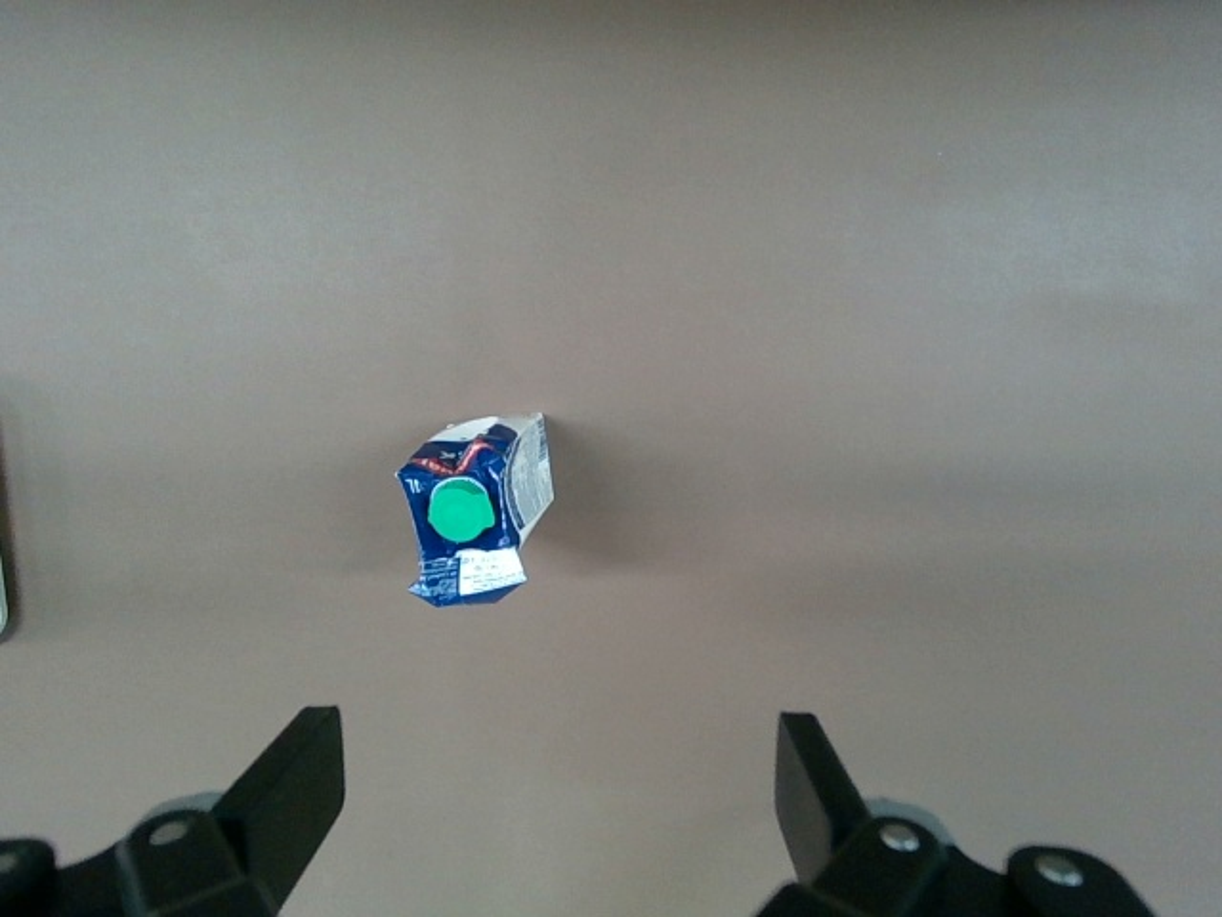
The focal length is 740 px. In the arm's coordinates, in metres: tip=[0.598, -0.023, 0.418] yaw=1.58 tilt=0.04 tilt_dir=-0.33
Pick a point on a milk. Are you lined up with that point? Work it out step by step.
Milk: pixel (474, 516)
Going straight down, the gripper lands at: (603, 457)
Offset right in the picture ≈ -0.062 m
Offset up in the picture ≈ -0.001 m
Picture right, in the arm's axes = (cos(yaw), sin(yaw)) = (cos(1.58), sin(1.58)) = (-0.009, 1.000)
Picture up, in the arm's axes = (-sin(yaw), cos(yaw)) = (-1.000, -0.009)
Move = offset right × picture right + offset up × picture up = -0.062 × (-0.009, 1.000) + (-0.001) × (-1.000, -0.009) = (0.002, -0.062) m
Target = tip + move = (0.598, -0.023) + (0.002, -0.062) = (0.600, -0.085) m
Distance to move = √(0.002² + (-0.062)²) = 0.062 m
Lined up (within 0.02 m)? 0.062 ≥ 0.02, so no
